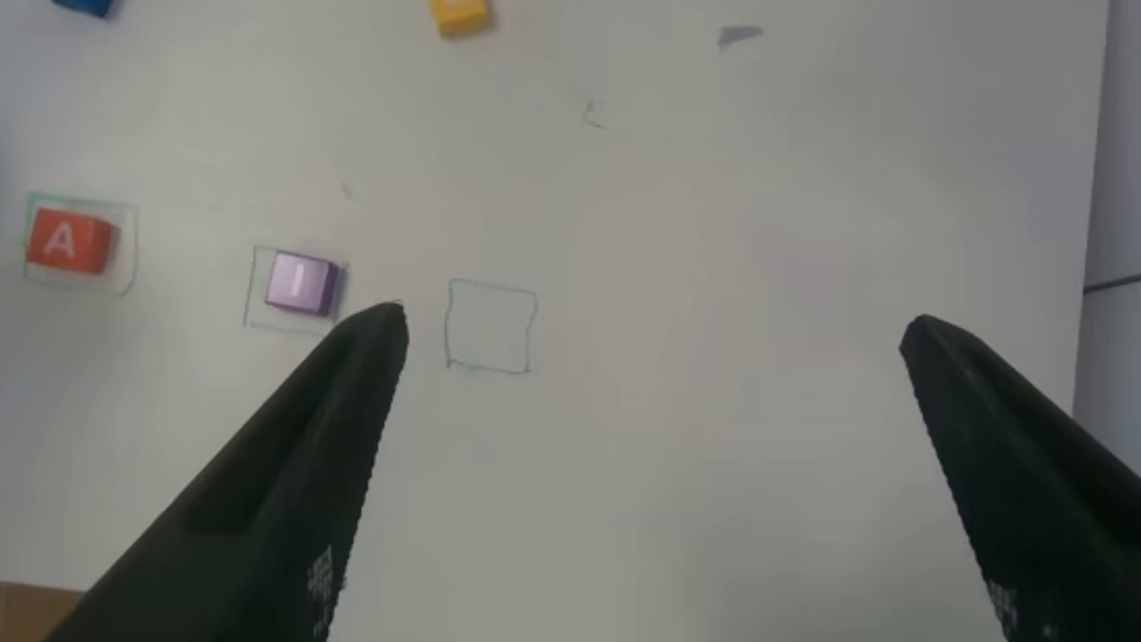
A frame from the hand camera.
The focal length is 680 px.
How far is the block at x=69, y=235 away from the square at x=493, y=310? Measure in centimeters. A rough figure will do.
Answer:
Just about 23 centimeters.
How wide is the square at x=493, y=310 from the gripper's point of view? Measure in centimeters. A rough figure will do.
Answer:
It's about 5 centimeters across.
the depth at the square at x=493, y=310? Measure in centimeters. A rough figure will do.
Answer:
Estimated at 39 centimeters.
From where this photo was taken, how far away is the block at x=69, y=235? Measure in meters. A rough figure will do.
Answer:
I'd say 0.35 meters.
